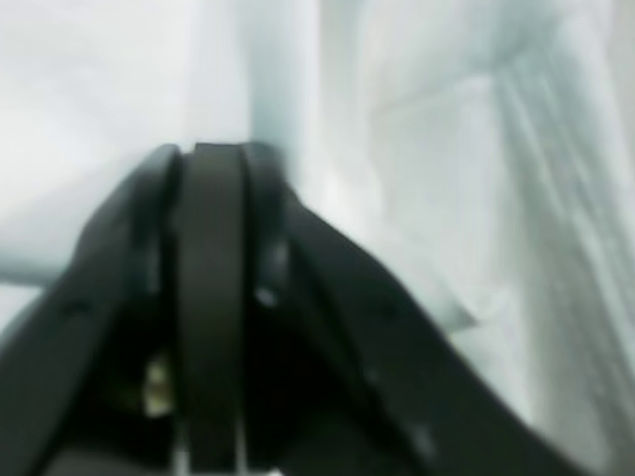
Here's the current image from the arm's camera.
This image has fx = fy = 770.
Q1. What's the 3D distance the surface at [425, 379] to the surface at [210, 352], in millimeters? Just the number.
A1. 32

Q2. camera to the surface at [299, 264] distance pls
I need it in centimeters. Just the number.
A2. 9.6

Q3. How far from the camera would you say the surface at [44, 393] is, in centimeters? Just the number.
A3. 7.3

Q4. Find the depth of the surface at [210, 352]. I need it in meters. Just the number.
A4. 0.098

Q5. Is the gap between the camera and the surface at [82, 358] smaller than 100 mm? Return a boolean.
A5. true

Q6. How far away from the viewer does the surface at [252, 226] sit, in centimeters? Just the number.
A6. 10.3

